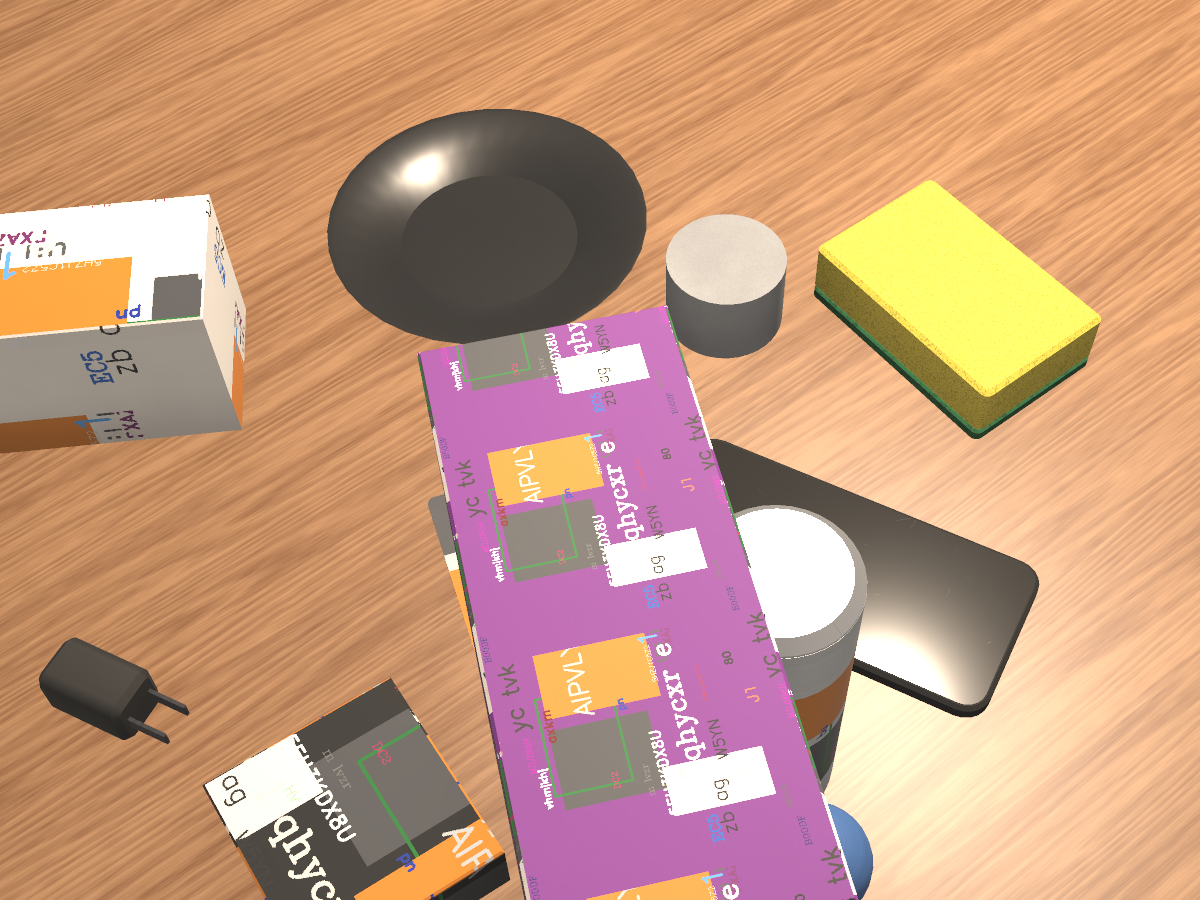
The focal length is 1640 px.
range the sponge at (955, 308) to the point at (527, 206)	8.1 inches
the plate at (486, 225)-the charger at (103, 690) closer to camera	The charger
larger camera distance the point at (646, 817) or the point at (472, 690)	The point at (472, 690)
the sponge at (955, 308) depth (from camera)	26.7 inches
viewer distance to the point at (848, 269)	27.3 inches
measured depth of the cylinder at (725, 285)	27.0 inches
